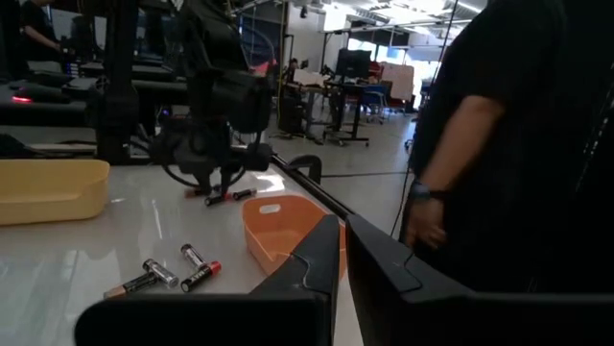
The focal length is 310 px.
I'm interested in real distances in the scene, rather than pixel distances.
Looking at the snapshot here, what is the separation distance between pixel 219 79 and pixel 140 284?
0.257 m

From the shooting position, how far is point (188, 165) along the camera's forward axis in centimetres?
46.3

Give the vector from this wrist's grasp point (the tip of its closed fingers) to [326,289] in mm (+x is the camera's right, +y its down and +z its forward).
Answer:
(-7, 3, -50)

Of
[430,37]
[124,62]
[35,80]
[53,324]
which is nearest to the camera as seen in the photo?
[53,324]

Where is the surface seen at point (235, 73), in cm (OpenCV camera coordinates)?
(-9.5, -13.1, 40.0)

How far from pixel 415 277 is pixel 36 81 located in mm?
1478

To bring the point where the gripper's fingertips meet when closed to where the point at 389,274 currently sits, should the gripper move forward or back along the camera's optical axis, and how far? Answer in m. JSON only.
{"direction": "back", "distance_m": 0.042}

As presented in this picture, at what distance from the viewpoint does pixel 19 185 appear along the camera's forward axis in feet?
1.495

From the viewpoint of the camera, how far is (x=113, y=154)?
64.2 cm

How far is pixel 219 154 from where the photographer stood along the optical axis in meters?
0.456

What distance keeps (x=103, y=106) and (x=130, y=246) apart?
338mm

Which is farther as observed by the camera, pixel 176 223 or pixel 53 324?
pixel 176 223

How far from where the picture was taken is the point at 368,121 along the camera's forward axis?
5.383 metres

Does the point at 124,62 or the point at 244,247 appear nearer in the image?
the point at 244,247

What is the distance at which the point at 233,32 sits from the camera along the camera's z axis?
43.1 cm

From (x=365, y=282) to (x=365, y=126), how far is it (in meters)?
5.447

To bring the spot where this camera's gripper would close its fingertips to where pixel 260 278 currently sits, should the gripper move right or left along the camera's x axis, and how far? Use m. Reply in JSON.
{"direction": "left", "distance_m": 0.068}

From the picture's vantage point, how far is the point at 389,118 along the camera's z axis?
17.590 feet

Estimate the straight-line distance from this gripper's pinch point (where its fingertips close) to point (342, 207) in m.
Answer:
0.460

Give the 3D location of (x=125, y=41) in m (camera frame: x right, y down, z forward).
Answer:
(-0.333, -0.242, 0.559)

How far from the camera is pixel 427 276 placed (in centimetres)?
6.4

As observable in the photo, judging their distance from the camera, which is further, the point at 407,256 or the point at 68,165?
the point at 68,165

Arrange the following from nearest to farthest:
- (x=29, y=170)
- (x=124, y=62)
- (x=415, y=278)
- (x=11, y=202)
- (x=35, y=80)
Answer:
(x=415, y=278), (x=11, y=202), (x=29, y=170), (x=124, y=62), (x=35, y=80)

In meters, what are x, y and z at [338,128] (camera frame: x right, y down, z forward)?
(0.433, -0.709, 4.685)

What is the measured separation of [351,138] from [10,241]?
4647 millimetres

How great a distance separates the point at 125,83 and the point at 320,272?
25.94 inches

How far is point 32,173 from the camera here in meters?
0.459
